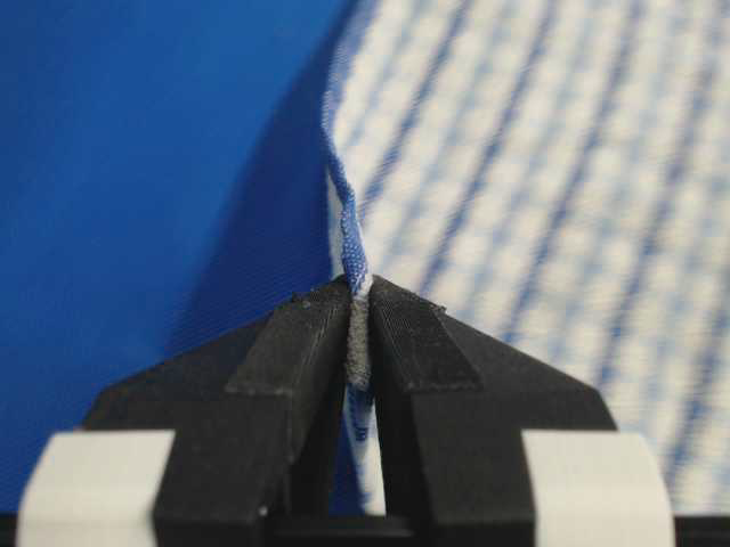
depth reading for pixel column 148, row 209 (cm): 21
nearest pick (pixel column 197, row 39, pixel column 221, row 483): pixel column 221, row 483
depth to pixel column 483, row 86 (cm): 22
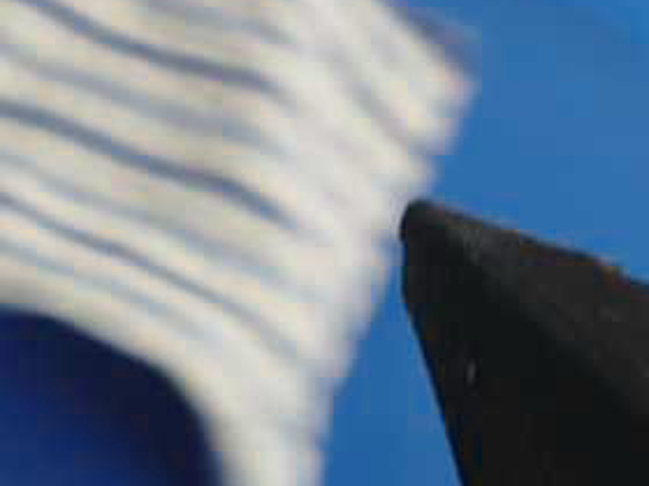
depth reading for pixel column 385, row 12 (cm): 35
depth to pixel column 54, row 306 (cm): 28
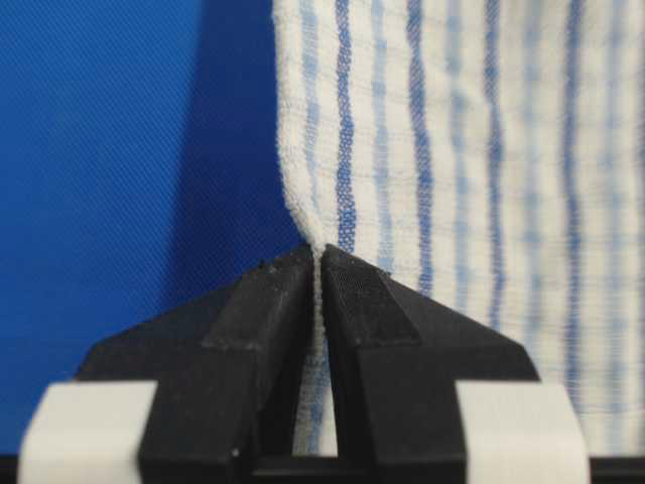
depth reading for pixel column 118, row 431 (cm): 7
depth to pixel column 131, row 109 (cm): 20
